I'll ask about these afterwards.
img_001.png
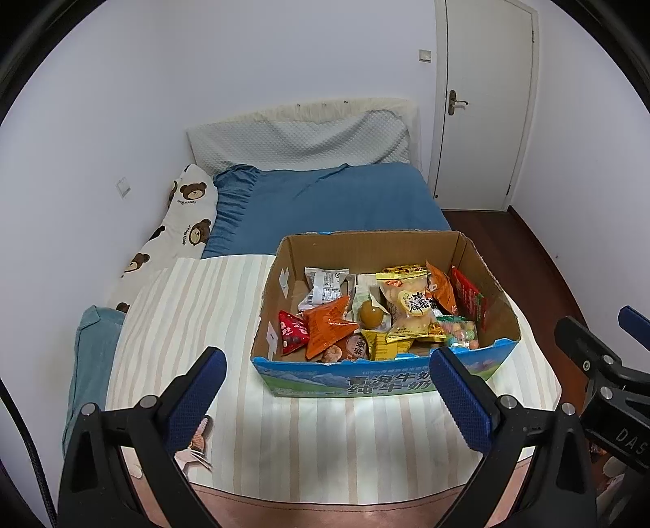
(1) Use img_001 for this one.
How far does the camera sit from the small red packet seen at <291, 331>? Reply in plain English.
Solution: The scene depth at the small red packet seen at <291, 331> is 14.0 inches.
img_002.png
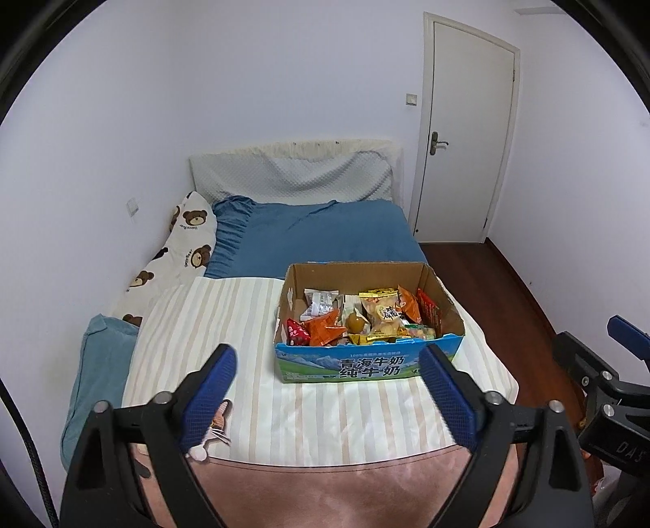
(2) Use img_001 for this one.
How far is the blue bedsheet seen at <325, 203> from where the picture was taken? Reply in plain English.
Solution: The depth of the blue bedsheet seen at <325, 203> is 47.4 inches.
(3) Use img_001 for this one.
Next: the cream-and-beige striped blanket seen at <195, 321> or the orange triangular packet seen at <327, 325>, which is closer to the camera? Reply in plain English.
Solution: Between the cream-and-beige striped blanket seen at <195, 321> and the orange triangular packet seen at <327, 325>, the one more in the foreground is the orange triangular packet.
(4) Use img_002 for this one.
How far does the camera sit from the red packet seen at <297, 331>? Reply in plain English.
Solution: The distance from the camera to the red packet seen at <297, 331> comes out to 18.9 inches.
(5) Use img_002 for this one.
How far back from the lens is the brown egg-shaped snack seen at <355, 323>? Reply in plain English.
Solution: The range from the camera to the brown egg-shaped snack seen at <355, 323> is 19.7 inches.
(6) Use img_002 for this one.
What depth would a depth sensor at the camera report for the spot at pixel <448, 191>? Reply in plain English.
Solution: From where the picture was taken, the spot at pixel <448, 191> is about 68.9 inches away.
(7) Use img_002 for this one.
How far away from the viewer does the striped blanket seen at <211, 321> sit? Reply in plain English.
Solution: Judging by eye, the striped blanket seen at <211, 321> is 21.4 inches from the camera.
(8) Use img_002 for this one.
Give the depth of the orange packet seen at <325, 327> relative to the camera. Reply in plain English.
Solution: From where the picture was taken, the orange packet seen at <325, 327> is about 18.7 inches away.
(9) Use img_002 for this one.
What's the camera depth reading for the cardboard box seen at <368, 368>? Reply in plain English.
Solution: The cardboard box seen at <368, 368> has a depth from the camera of 15.9 inches.
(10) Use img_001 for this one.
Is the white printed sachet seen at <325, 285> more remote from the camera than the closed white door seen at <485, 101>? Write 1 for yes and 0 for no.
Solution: 0
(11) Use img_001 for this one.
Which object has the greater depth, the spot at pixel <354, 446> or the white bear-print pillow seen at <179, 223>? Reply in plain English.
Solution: Between the spot at pixel <354, 446> and the white bear-print pillow seen at <179, 223>, the one lying at greater depth is the white bear-print pillow seen at <179, 223>.
